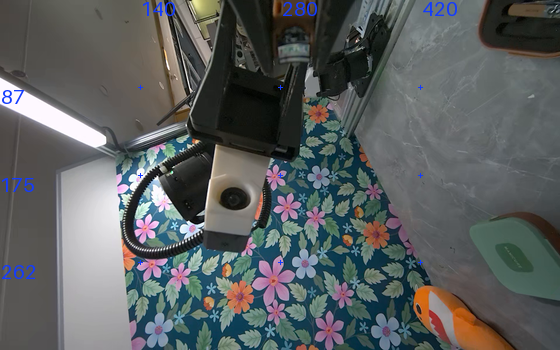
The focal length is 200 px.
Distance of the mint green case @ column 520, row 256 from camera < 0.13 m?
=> No.
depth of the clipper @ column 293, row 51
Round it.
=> 0.07 m or so.
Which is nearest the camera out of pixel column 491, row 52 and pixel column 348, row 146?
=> Looks like pixel column 491, row 52.
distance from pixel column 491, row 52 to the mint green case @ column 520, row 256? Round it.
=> Roughly 0.28 m.
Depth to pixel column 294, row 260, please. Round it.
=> Roughly 0.67 m.
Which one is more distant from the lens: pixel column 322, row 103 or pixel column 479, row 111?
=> Pixel column 322, row 103 is the farther one.
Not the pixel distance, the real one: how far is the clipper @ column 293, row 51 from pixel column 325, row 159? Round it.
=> 0.72 m
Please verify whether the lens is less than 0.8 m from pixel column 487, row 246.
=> Yes.
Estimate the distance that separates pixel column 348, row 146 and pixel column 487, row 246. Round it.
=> approx 0.52 m
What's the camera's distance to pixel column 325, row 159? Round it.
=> 0.78 m from the camera.
